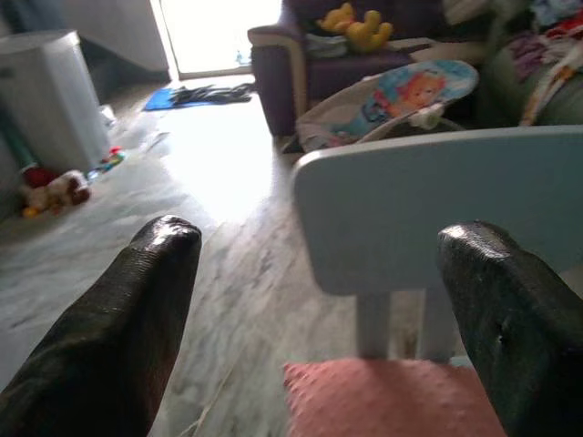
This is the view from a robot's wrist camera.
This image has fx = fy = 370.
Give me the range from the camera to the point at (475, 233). 90 mm
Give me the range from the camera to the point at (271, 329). 978 mm
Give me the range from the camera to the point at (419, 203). 406 mm
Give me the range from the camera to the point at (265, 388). 866 mm
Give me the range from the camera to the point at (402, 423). 425 mm
